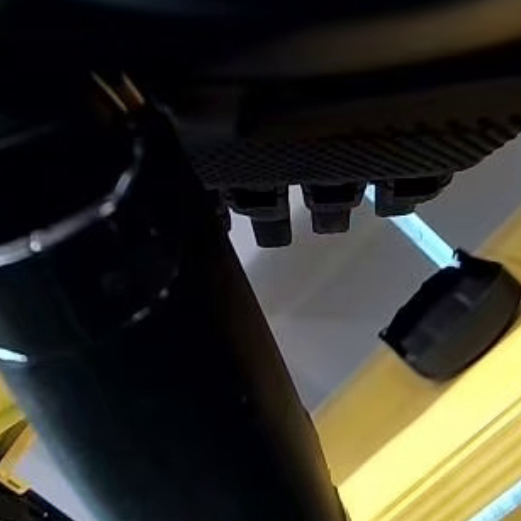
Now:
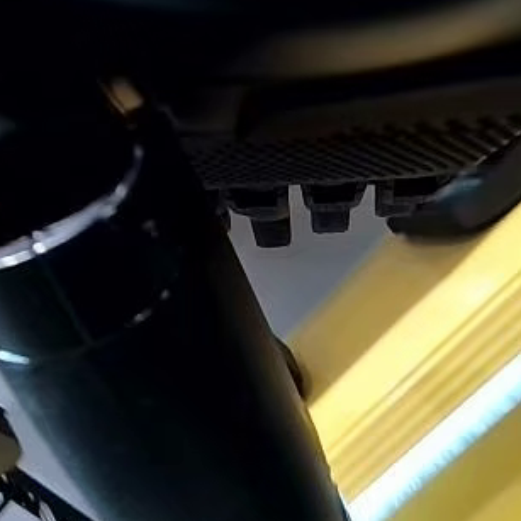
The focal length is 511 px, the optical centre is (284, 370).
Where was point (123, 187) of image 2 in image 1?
on the gripper
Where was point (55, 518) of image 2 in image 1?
out of view
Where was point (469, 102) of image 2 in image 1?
on the gripper
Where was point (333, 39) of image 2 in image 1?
on the gripper
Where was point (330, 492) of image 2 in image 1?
on the gripper
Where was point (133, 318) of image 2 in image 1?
on the gripper
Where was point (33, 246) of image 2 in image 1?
on the gripper
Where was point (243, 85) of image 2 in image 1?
on the gripper
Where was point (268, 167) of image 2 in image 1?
on the gripper
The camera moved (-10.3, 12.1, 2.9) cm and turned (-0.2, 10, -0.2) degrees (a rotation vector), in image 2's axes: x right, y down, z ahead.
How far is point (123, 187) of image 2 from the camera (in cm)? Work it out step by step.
Same point in image 1: it moves with the camera, so can't triangulate
Estimated depth ≈ 5.0 cm
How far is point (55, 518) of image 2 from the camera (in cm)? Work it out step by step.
Same point in image 1: out of view, so can't triangulate
Estimated depth ≈ 88.0 cm
